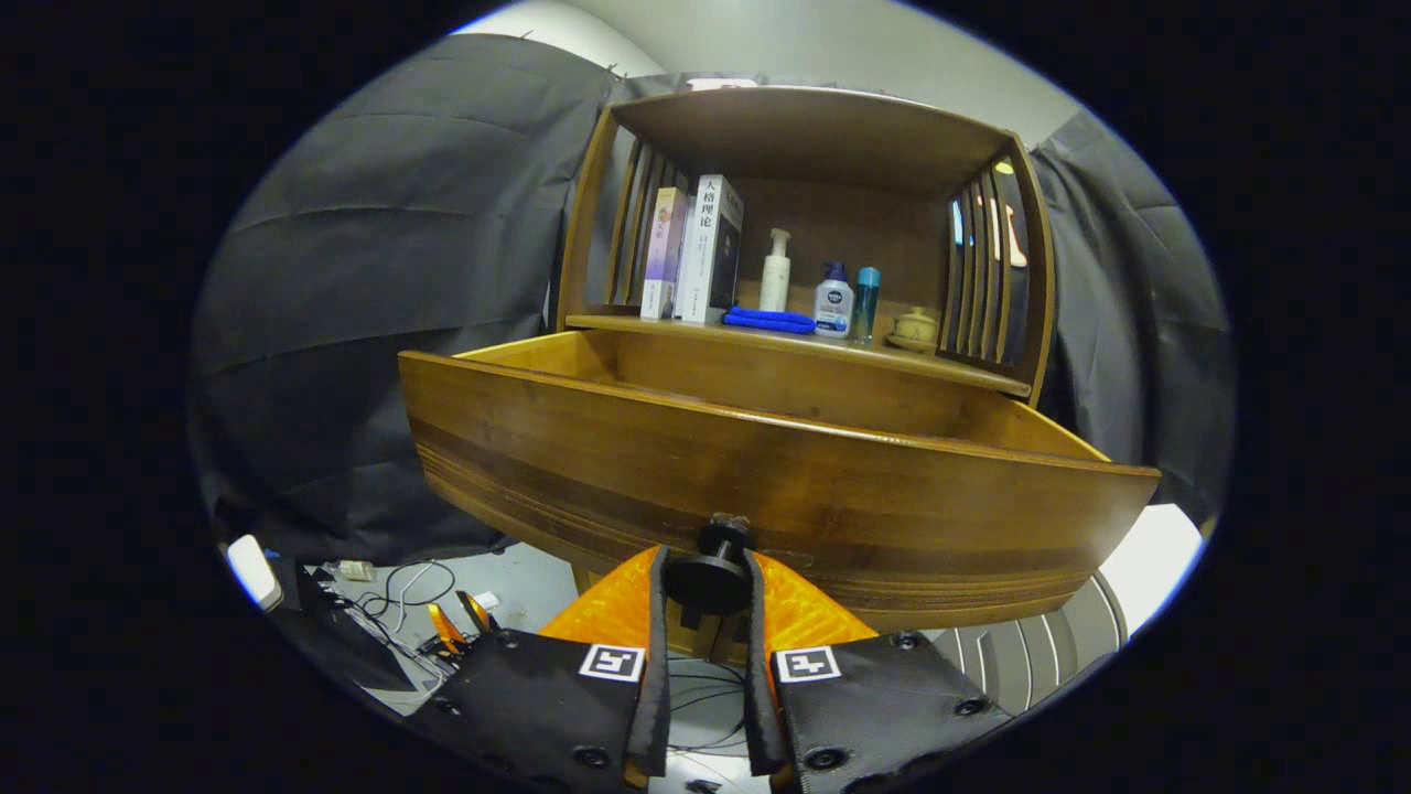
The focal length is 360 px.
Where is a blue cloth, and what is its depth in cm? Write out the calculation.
Pixel: (771, 321)
Opposite edges: (726, 315), (815, 326)
Span in the image = √((815 − 726)² + (326 − 315)²) = 90 px
Physical span ≈ 13.5 cm
Depth = focal length × physical span ÷ span in the image = 360 × 13.5 ÷ 90 = 54.0 cm
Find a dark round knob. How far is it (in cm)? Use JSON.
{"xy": [714, 572], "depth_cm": 12.6}
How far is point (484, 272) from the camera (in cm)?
73.7
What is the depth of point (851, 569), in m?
0.157
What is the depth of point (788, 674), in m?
0.058
